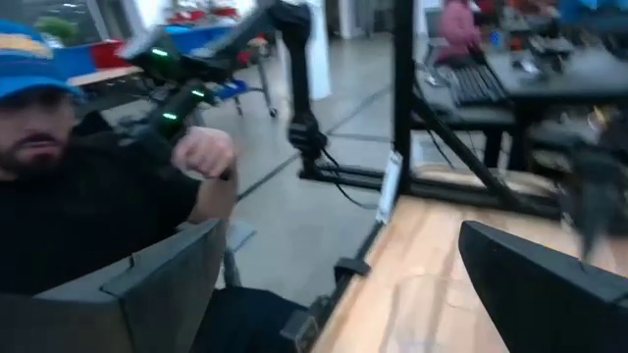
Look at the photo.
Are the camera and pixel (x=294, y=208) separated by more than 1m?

Yes

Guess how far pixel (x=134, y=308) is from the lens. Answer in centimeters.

Estimated at 6.2cm.

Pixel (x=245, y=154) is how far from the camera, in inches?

131.6in, roughly.

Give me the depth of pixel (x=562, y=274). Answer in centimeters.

Estimated at 6.8cm.

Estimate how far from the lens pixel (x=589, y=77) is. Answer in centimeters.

Depth: 88.5cm.

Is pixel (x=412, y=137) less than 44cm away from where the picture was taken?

No

